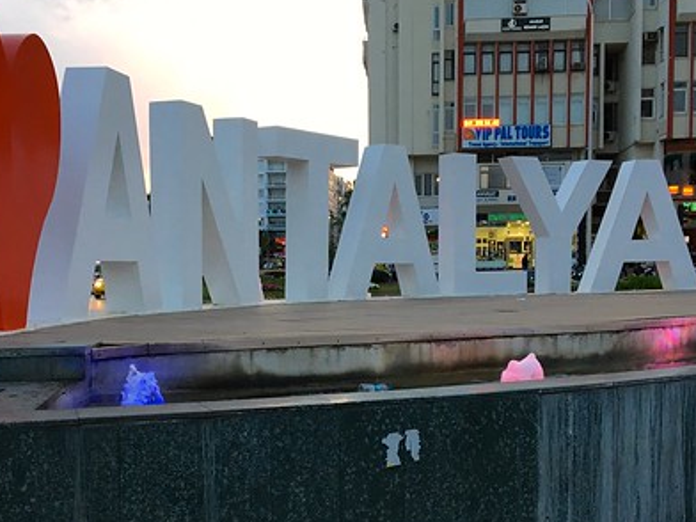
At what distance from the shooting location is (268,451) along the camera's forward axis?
141 inches

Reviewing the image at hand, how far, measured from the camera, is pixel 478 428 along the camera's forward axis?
4.06m

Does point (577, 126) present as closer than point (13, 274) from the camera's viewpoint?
No

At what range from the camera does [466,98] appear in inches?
2012

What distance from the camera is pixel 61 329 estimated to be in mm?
7688

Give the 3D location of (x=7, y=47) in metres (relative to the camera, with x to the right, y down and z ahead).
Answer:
(-3.42, -2.15, 7.49)

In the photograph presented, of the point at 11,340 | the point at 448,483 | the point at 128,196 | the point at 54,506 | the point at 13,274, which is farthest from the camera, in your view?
the point at 128,196

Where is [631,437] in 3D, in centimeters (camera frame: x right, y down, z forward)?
(167, 105, 456)

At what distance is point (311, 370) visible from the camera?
276 inches

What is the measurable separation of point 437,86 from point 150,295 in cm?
4580

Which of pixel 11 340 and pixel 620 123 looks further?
pixel 620 123

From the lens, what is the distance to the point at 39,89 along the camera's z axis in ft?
25.5

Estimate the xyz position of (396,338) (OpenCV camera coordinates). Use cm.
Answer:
(47, 75, 733)

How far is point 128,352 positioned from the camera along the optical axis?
609cm

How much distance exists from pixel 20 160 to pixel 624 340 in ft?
22.4

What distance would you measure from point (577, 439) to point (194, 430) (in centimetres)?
220

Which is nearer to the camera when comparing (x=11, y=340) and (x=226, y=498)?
(x=226, y=498)

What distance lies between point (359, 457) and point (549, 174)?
158 feet

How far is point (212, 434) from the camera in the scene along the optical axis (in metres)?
3.48

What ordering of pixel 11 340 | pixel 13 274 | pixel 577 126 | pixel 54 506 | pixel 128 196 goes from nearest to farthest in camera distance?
pixel 54 506 → pixel 11 340 → pixel 13 274 → pixel 128 196 → pixel 577 126

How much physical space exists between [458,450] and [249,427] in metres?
1.16

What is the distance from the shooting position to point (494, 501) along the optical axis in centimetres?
407

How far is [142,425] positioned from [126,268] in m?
7.31
